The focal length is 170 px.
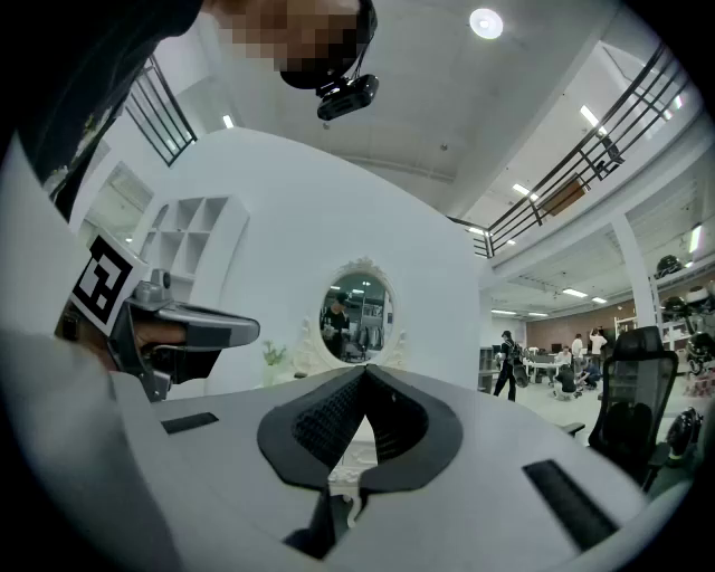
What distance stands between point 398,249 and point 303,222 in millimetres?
699

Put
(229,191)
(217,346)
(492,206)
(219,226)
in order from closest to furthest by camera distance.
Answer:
1. (217,346)
2. (219,226)
3. (229,191)
4. (492,206)

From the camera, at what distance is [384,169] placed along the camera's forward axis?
13.969ft

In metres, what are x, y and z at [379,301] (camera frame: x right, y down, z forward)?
(0.102, 0.103, 1.045)

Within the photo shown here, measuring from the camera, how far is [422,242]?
116.9 cm

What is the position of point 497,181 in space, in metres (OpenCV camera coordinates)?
(3.486, -2.671, 3.260)

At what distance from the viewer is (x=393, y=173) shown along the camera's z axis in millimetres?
4312

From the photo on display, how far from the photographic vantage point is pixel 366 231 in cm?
114.4

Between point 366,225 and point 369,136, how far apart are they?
4.050 meters

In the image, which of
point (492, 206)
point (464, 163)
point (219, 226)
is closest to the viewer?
point (219, 226)

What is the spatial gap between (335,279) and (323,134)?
4.706 m

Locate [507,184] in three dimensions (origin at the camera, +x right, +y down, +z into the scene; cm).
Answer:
(377.6, -260.5, 319.5)

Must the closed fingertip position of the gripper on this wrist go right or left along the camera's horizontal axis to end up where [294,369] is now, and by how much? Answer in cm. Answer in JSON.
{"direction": "left", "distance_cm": 37.6}

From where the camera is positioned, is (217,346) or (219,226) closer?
(217,346)

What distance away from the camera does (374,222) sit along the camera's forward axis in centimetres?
117.5

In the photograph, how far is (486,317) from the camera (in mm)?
3607

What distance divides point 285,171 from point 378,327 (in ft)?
5.005

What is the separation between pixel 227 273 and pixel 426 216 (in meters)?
1.572

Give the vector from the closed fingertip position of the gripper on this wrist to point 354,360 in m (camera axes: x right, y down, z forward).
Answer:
(-0.041, 0.389, 0.827)

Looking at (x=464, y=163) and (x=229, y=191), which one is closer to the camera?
(x=229, y=191)

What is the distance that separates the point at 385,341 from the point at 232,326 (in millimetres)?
937

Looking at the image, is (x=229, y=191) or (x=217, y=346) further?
(x=229, y=191)

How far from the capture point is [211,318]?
4.66 inches

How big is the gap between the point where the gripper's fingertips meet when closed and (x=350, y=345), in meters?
0.906

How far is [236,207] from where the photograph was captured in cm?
98.1

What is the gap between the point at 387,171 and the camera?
14.097ft

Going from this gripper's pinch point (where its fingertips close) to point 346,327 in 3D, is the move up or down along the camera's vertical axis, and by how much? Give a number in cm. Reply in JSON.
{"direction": "down", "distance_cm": 20.5}
